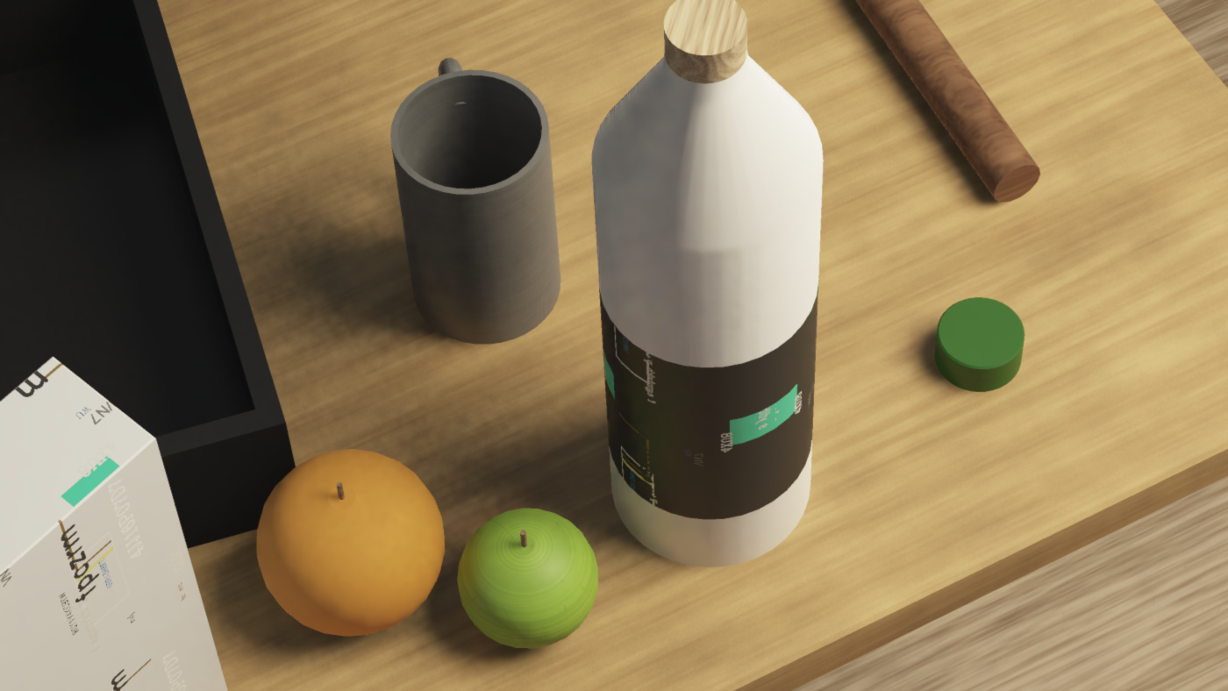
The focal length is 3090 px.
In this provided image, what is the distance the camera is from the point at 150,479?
1164 mm

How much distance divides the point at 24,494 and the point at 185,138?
0.293 metres

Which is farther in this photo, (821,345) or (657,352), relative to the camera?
(821,345)

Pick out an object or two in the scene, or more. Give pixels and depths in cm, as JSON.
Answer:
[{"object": "mug", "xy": [479, 233], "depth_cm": 134.2}]

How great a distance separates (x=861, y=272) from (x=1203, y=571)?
833 mm

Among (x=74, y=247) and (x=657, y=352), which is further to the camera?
(x=74, y=247)

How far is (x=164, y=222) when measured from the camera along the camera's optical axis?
1.454m

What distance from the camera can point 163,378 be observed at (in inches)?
55.25

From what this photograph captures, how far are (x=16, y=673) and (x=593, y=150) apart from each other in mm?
294

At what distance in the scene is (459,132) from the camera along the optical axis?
138.8cm

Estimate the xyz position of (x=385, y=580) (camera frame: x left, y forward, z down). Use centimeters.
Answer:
(9.5, 127.9, 9.7)

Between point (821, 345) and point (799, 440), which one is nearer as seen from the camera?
point (799, 440)

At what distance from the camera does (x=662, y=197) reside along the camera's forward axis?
3.754 feet

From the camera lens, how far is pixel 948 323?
1.386 meters

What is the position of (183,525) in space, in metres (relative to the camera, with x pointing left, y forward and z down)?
(0.186, 1.340, 0.078)

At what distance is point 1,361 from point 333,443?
161 millimetres

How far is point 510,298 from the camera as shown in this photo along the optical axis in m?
1.387

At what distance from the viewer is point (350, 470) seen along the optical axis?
1.291m
